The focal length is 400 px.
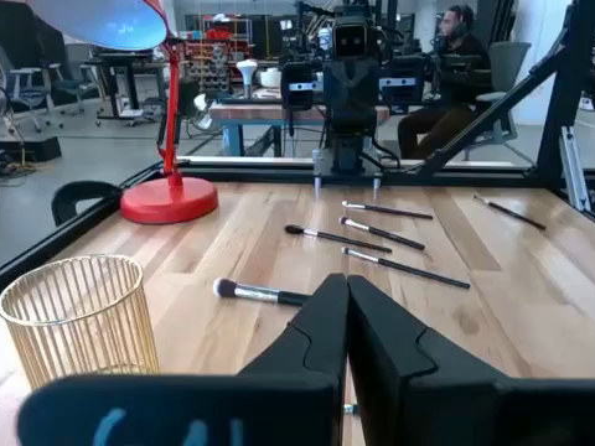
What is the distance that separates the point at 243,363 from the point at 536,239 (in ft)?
1.381

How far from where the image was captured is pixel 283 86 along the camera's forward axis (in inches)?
22.53

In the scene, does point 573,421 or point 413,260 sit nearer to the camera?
point 573,421

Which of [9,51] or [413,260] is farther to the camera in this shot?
[9,51]

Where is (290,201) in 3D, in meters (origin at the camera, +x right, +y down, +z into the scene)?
(-0.011, -0.036, 0.673)

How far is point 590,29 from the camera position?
0.592 meters

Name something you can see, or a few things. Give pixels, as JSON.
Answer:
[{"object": "small gold wire cup", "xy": [78, 315]}]

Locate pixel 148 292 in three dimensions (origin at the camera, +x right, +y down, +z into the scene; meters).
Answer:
(-0.157, 0.074, 0.428)

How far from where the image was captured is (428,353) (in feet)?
0.210

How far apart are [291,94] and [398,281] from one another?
0.308 m

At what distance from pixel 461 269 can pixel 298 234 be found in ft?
0.703

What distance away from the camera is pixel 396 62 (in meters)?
0.551

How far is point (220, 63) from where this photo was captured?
13.755 feet

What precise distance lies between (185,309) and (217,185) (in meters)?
0.391

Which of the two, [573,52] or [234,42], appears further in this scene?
[234,42]

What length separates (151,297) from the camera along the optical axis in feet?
1.372

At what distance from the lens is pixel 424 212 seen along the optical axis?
0.615 metres

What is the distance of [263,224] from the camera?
58.3 cm
